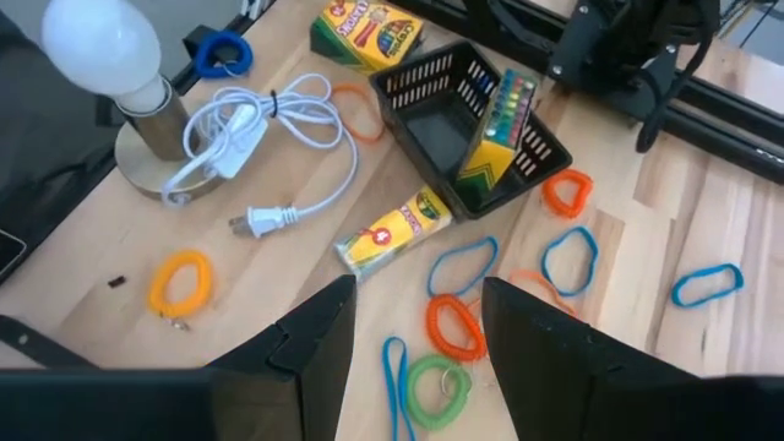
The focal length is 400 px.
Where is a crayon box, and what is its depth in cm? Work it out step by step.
Pixel: (392, 229)
Edges: (347, 265), (441, 202)
Size in the image = √((441 - 347)² + (265 - 202)²) = 113 px
Actual size ≈ 9.5 cm
Depth = focal length · actual size / size in the image = 400 · 9.5 / 113 = 33.6 cm
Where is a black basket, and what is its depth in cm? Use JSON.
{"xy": [423, 92], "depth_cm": 39.1}
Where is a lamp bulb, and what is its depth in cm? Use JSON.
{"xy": [104, 43], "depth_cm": 22.3}
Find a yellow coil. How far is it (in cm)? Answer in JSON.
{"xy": [180, 282], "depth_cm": 30.9}
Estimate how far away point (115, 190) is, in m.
0.333
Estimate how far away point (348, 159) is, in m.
0.367
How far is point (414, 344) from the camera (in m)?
0.310
